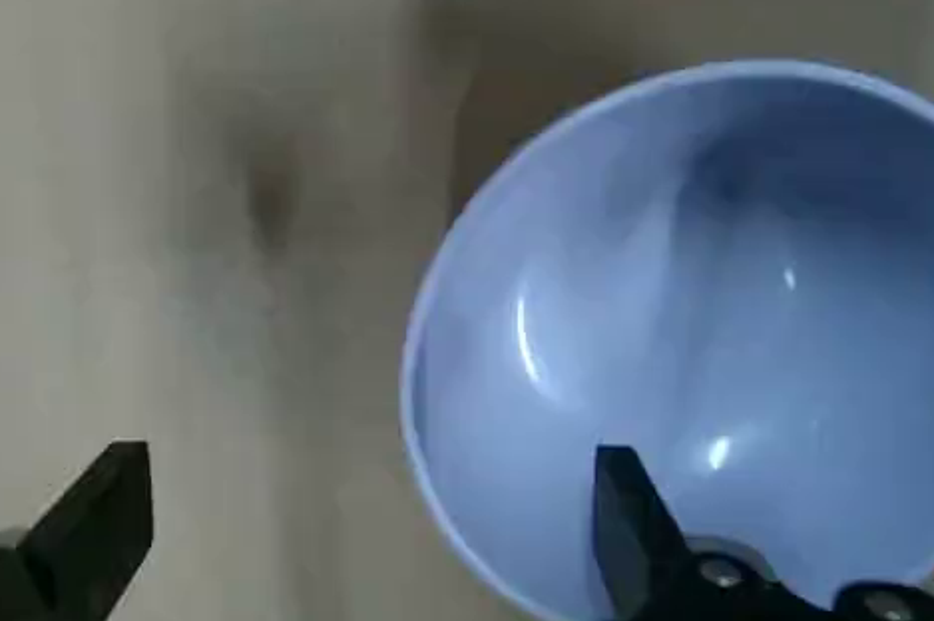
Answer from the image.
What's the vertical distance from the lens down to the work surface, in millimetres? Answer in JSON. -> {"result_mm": 198}
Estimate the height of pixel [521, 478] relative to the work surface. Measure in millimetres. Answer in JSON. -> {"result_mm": 31}
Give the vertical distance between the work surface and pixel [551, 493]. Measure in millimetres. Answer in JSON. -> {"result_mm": 30}
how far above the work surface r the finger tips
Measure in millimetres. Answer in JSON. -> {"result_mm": 61}
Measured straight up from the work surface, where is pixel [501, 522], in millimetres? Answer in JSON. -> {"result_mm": 44}
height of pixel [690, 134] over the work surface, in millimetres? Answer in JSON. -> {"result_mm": 17}
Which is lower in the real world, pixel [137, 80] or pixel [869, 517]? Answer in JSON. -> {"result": "pixel [137, 80]"}
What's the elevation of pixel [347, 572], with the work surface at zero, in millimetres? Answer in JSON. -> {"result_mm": 0}
